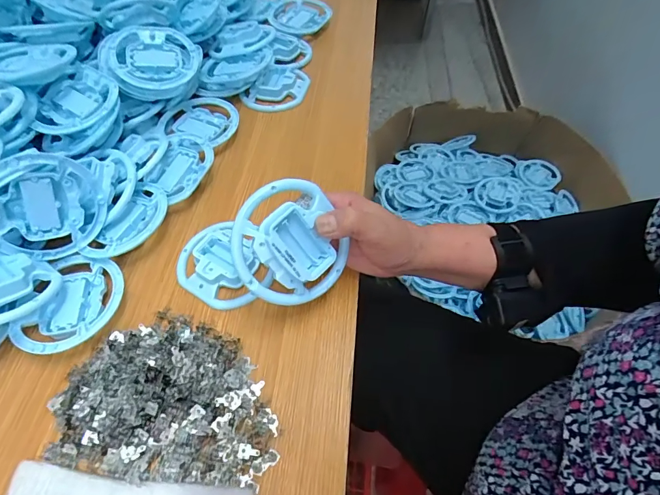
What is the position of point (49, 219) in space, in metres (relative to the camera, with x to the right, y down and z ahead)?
(-0.275, -0.027, 0.370)

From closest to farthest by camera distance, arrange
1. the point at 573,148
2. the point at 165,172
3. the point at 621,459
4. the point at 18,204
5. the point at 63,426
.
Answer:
the point at 621,459 → the point at 63,426 → the point at 18,204 → the point at 165,172 → the point at 573,148

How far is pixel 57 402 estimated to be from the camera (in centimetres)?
32.1

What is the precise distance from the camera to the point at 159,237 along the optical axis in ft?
1.407

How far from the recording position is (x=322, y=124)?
1.543 m

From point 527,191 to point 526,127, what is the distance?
0.188m

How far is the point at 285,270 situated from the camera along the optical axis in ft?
1.059

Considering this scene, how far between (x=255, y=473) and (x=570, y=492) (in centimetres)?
21.3

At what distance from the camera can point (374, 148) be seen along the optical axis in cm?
115.1

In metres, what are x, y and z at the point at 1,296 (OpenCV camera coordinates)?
(-0.281, 0.042, 0.320)

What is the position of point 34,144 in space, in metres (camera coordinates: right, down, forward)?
(-0.345, -0.120, 0.439)

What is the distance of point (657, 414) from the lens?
0.747 feet

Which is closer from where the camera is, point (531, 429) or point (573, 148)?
point (531, 429)

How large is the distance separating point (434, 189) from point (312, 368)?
2.559 ft

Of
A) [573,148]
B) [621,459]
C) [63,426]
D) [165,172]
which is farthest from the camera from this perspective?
[573,148]

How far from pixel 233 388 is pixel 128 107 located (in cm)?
38.9

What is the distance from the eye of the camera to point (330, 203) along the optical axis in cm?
34.4

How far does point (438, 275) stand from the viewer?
0.394 metres

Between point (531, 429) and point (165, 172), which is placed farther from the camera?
point (165, 172)

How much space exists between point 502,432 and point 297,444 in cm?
20.5

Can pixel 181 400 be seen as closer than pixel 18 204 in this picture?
Yes

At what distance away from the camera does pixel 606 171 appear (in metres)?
1.192

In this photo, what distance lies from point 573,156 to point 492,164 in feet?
0.750
